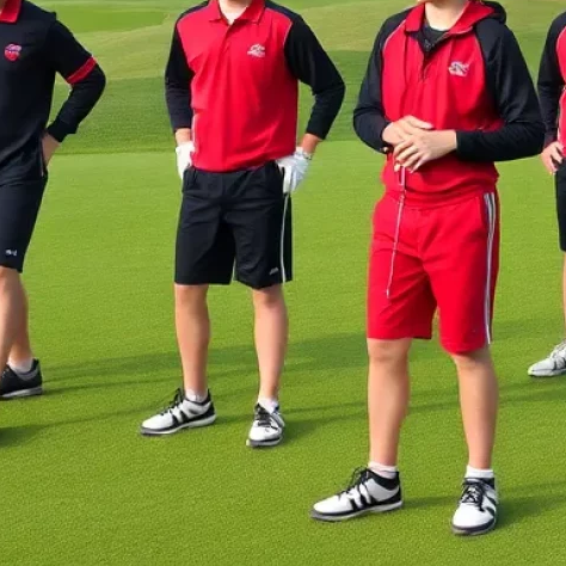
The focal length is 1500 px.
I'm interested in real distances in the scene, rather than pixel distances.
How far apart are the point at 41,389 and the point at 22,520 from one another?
1687mm

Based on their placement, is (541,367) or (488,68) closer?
(488,68)

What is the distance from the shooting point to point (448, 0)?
5140 millimetres

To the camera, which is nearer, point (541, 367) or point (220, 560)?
point (220, 560)

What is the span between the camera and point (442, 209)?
5.18 meters

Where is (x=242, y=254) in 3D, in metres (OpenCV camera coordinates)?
(-0.17, -0.12, 6.39)

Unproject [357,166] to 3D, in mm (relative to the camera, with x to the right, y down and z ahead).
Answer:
(653, -1019, 13049)

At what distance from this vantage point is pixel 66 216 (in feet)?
35.0

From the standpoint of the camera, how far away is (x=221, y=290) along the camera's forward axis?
8.75m

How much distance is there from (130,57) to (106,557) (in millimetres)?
22929

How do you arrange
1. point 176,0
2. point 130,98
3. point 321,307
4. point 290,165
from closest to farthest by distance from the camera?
point 290,165, point 321,307, point 130,98, point 176,0

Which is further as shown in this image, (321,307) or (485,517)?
(321,307)

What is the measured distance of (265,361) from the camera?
630cm

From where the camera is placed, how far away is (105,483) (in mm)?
5693

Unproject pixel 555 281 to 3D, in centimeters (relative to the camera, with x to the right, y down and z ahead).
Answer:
(161, -1, 879)

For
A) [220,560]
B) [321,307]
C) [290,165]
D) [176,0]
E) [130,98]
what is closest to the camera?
[220,560]

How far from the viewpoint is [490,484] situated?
5.24 metres

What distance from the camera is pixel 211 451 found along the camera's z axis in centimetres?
605

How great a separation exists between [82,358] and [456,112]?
9.60ft

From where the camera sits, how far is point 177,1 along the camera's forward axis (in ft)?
151

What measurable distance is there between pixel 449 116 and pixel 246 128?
1348 mm

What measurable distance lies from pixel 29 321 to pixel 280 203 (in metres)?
2.24

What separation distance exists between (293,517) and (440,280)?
0.97 meters
